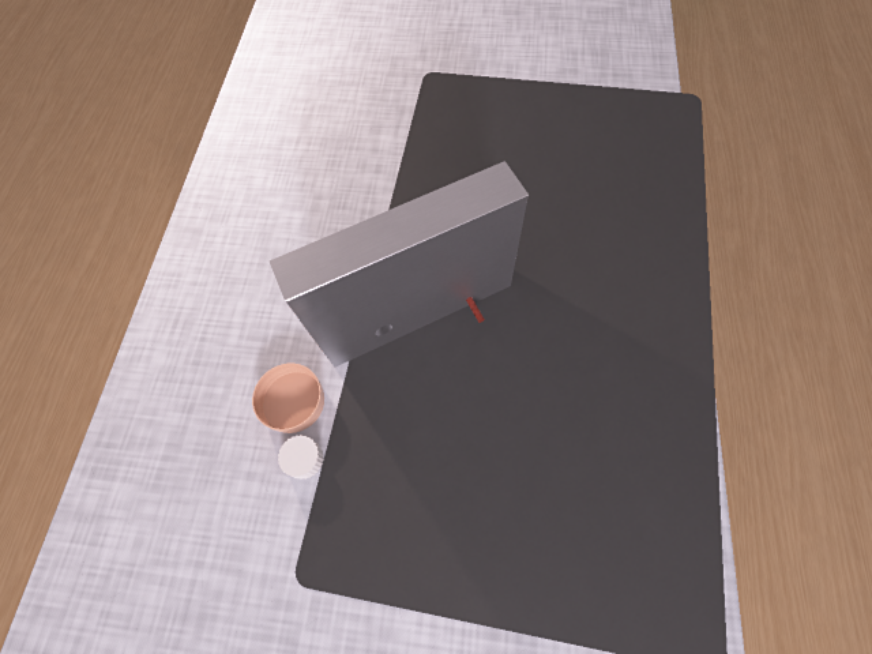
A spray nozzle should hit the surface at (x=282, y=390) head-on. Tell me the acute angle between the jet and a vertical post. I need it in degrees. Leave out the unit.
0
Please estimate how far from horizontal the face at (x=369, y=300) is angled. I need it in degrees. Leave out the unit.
90
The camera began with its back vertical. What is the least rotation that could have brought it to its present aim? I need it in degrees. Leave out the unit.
66
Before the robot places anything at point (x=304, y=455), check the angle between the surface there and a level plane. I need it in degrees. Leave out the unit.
0
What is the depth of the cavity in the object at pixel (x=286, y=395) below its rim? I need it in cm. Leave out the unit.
2
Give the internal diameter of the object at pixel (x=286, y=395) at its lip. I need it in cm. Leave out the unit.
6
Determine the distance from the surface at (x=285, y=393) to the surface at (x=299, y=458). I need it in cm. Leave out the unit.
7
